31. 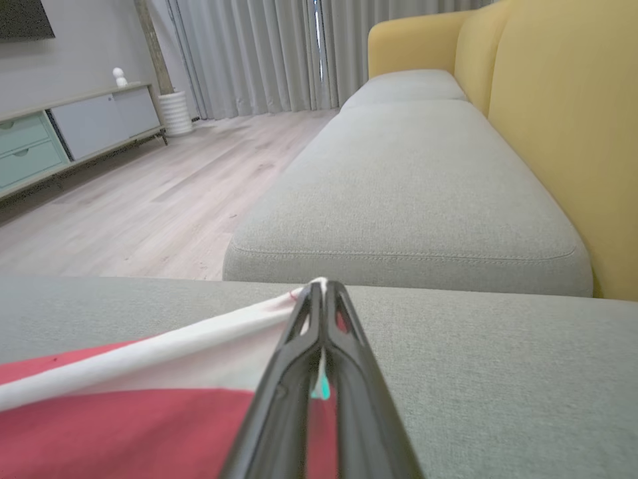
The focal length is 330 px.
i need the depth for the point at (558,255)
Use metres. 0.43
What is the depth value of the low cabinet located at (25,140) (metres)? 1.82
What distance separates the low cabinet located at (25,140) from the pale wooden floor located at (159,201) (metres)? 0.86
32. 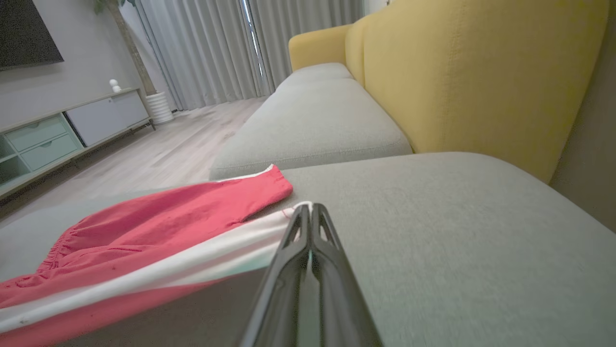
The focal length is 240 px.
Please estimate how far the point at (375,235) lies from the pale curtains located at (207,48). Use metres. 3.96
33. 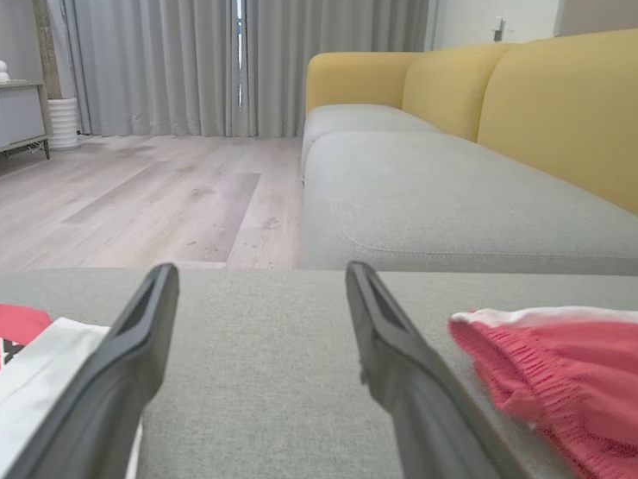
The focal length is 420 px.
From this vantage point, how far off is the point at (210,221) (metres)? 1.65
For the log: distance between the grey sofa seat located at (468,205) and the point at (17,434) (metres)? 0.70
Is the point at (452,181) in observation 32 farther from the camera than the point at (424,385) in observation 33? yes
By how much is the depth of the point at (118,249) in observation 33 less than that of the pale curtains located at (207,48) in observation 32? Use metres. 1.92
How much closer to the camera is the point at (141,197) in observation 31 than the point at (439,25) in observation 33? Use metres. 1.33
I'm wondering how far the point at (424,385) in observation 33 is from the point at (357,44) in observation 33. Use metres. 3.80
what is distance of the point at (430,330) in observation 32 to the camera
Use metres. 0.18
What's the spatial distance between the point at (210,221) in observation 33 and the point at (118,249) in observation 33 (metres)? 0.39
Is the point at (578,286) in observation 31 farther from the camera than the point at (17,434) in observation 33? yes
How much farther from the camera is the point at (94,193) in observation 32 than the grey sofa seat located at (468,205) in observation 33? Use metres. 0.77
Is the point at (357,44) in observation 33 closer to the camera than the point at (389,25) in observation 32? no
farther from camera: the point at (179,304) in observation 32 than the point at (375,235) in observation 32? no
